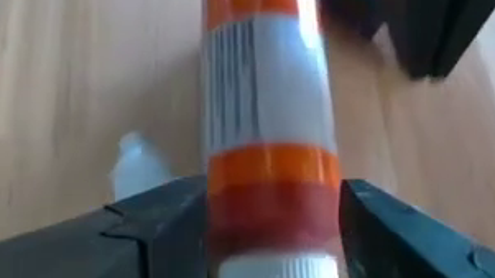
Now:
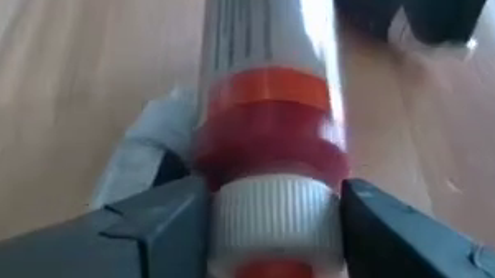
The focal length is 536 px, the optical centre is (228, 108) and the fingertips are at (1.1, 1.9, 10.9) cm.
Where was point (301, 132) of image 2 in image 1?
[296, 212]
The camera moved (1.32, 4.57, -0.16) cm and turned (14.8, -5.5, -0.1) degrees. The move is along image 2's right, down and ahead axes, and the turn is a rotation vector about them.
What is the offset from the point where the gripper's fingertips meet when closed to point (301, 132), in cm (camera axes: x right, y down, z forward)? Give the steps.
Match in image 1: (296, 212)
Lens distortion: small
With the camera's turn undone = (296, 212) rotated by (-14.8, 5.5, 0.1) degrees = (358, 371)
Shift in y = 371 − 132 = 239 px
Pixels from centre = 371 − 108 = 263 px
Depth = (focal length × move down − pixels from centre × move ahead) / shift = (536 × 4.57 − 263 × (-0.16)) / 239 = (2449.52 − (-42.08)) / 239 = 2491.6 / 239 = 10.4 cm
Right of the camera = (x − centre x) × depth / focal length = (301 − 228) × 10.4 / 536 = 1.4 cm
Down from the camera = (y − centre y) × depth / focal length = (132 − 108) × 10.4 / 536 = 0.5 cm
From the fingertips = (right, down, depth) − fingertips = (1.4, 0.5, 10.4) − (1.1, 1.9, 10.9) = (0.3, -1.4, -0.5) cm
Would closing now pinch that exact spot? maybe
